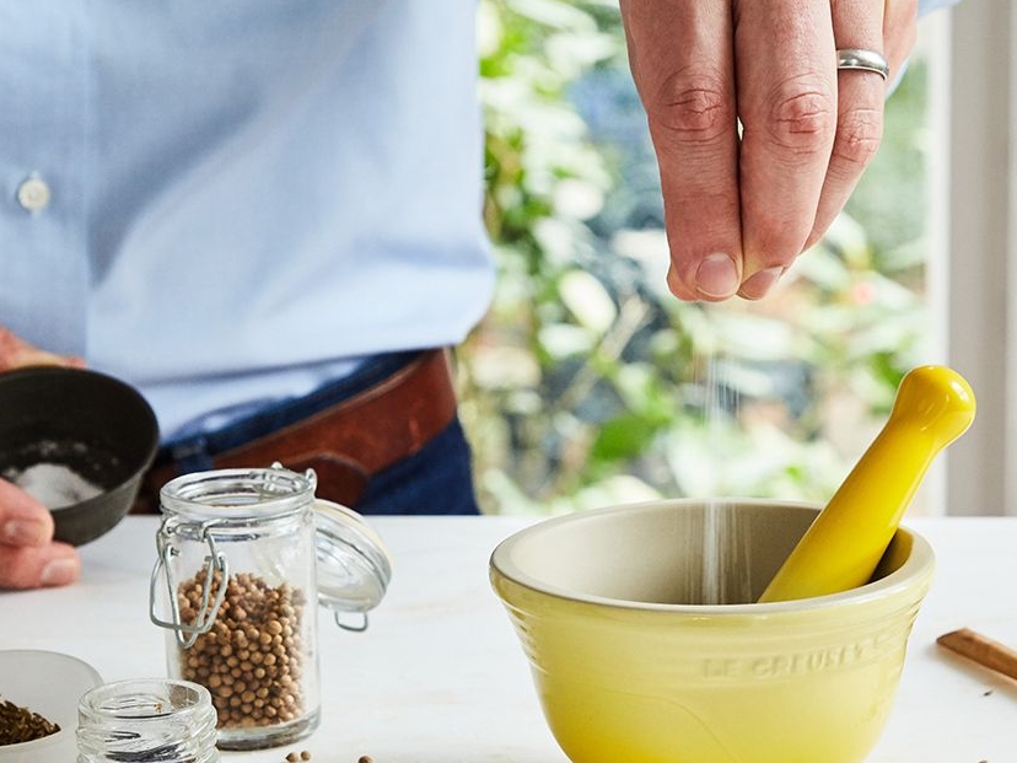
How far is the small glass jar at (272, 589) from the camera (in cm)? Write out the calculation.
Edges: (269, 467), (269, 747)
Actual size ≈ 8.4 cm
Apparent size = 747 - 467 = 280 px
Focal length ≈ 2870 px
Distance from the camera = focal length * actual size / apparent size = 2870 * 8.4 / 280 = 86.1 cm
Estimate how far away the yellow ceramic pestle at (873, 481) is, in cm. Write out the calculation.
Edges: (956, 371), (806, 600)
Actual size ≈ 7.6 cm
Apparent size = sqrt((956 - 806)^2 + (600 - 371)^2) = 274 px
Distance from the camera = focal length * actual size / apparent size = 2870 * 7.6 / 274 = 79.6 cm
